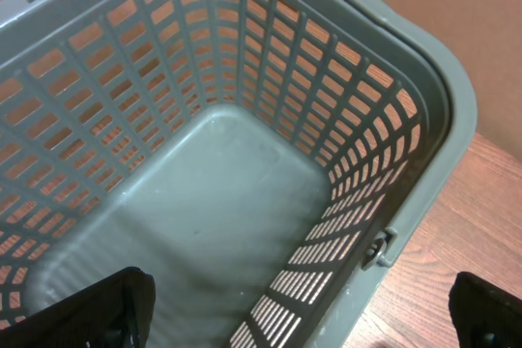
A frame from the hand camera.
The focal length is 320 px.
L/R offset to the grey plastic lattice basket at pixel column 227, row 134 from the tips? Give it in inches.
Answer: 4.2 left
What's the approach distance from the fingertips to the grey plastic lattice basket? Give it in inches.
Answer: 14.7
